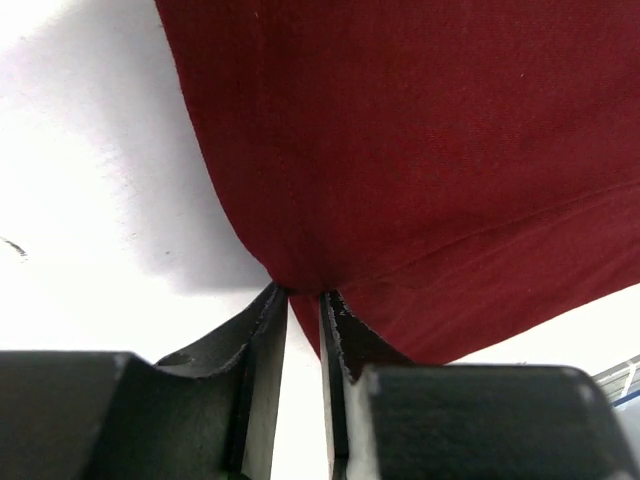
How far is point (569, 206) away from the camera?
0.163 m

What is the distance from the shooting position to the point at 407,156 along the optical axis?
12.5 centimetres

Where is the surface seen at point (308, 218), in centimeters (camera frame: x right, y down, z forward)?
(-0.3, -0.8, 12.9)

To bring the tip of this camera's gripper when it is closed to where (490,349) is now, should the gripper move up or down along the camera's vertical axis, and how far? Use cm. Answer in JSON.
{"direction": "down", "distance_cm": 4.7}

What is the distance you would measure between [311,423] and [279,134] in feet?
0.604

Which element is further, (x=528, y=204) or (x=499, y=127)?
(x=528, y=204)

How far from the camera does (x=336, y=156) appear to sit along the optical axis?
11.9 cm

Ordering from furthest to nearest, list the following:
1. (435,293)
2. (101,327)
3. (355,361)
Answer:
(435,293)
(101,327)
(355,361)

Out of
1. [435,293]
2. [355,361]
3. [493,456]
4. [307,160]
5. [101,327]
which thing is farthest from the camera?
[435,293]

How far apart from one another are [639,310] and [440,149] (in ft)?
0.772

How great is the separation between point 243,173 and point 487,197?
91 millimetres

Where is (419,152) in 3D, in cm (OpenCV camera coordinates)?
(3.3, -2.9, 12.6)

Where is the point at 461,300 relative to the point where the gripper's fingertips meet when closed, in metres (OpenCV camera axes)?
(0.074, 0.010, 0.037)

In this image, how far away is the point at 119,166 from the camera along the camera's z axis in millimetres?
108

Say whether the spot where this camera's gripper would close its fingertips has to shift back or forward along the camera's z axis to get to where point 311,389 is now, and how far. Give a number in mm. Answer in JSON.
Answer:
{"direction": "forward", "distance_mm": 59}

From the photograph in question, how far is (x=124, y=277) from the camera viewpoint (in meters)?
0.131

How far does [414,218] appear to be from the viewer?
14.2 cm

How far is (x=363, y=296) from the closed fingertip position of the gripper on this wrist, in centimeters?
2.8

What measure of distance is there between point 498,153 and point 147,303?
0.136 m

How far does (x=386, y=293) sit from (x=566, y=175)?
0.084m

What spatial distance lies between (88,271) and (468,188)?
133 mm

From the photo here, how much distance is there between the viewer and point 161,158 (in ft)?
0.361

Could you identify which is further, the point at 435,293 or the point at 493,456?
the point at 435,293

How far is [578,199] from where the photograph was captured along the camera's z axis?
16.2cm

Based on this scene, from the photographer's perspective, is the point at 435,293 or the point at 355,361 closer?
the point at 355,361

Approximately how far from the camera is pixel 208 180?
118mm

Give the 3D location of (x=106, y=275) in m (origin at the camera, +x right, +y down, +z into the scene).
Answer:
(-0.070, 0.011, 0.129)
